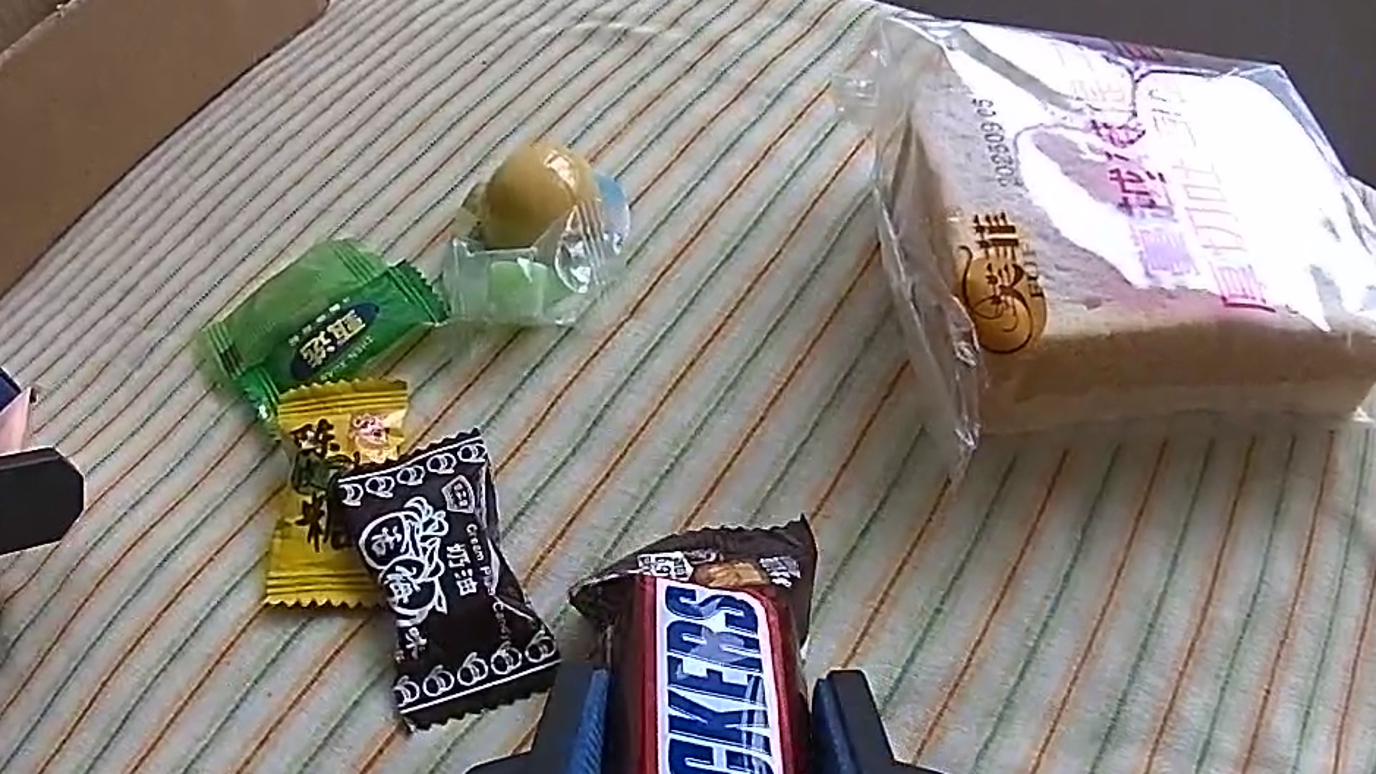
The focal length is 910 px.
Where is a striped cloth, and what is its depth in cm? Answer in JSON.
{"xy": [1211, 612], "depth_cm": 14.4}
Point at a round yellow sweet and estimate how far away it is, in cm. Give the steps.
Location: (544, 175)
Endpoints: (479, 224), (582, 158)
Size in the image = √((582 - 479)² + (224 - 158)²) = 122 px
Actual size ≈ 2.7 cm
Distance from the camera = focal length · actual size / size in the image = 910 · 2.7 / 122 = 20.1 cm
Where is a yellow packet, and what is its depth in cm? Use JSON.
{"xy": [331, 427], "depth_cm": 16.6}
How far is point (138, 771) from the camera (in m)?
0.13
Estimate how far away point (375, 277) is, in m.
0.19
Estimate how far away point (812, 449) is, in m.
0.17
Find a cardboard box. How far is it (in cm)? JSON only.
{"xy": [31, 128], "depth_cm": 19.1}
